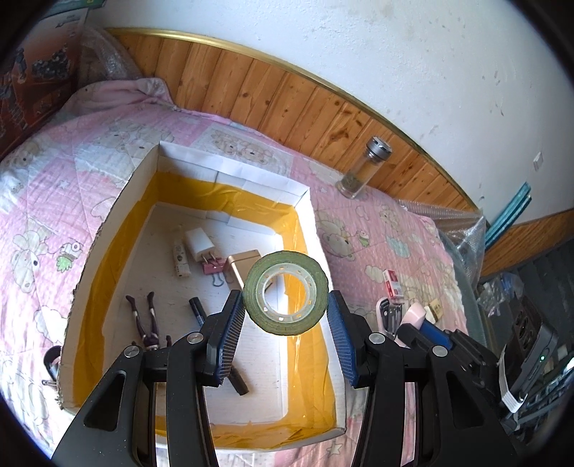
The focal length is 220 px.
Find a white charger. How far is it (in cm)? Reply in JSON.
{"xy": [199, 244], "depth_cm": 28.5}
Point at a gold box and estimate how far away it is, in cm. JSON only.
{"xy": [241, 264], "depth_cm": 27.4}
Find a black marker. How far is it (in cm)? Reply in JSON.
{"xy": [238, 382], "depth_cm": 21.3}
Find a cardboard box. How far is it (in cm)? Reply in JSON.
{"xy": [233, 169], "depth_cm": 27.3}
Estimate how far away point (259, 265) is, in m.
0.125
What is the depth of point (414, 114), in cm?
51.2
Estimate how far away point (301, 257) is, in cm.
12.6
